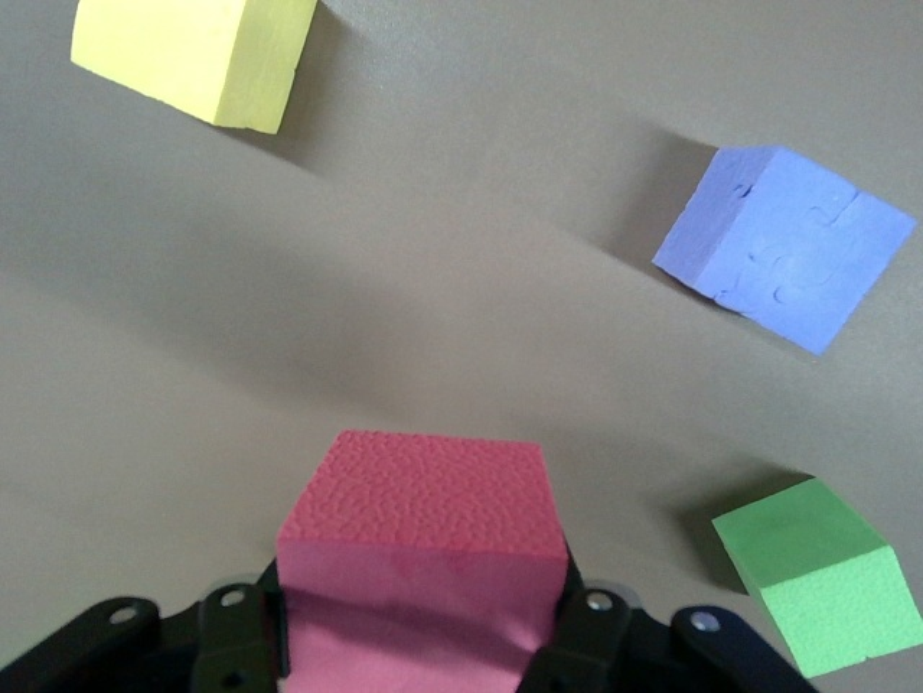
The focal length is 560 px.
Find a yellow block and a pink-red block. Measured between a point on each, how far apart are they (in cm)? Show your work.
Yellow block: at (217, 58), depth ≈ 20.4 cm
Pink-red block: at (421, 547), depth ≈ 11.1 cm
Offset across the image ≈ 16.9 cm
Depth offset = 20.4 − 11.1 = 9.3 cm
Distance = √(offset across the image² + depth offset²) = √(16.9² + 9.3²) = 19.3 cm
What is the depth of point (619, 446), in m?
0.304
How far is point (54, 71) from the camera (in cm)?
26.4
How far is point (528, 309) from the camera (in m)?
0.284
